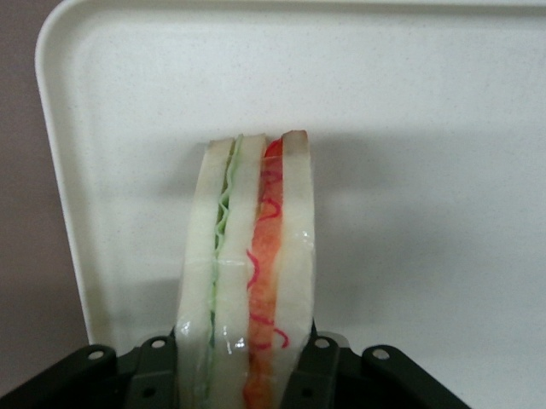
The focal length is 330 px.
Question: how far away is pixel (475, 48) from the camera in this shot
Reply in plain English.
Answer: The camera is 6.1 in from pixel (475, 48).

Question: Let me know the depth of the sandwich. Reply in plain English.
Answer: Depth: 4.6 in.

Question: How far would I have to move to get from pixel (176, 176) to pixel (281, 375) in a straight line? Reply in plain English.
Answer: Approximately 4.2 in.

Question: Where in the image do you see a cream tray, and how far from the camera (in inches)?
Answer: (426, 102), 6.3 in

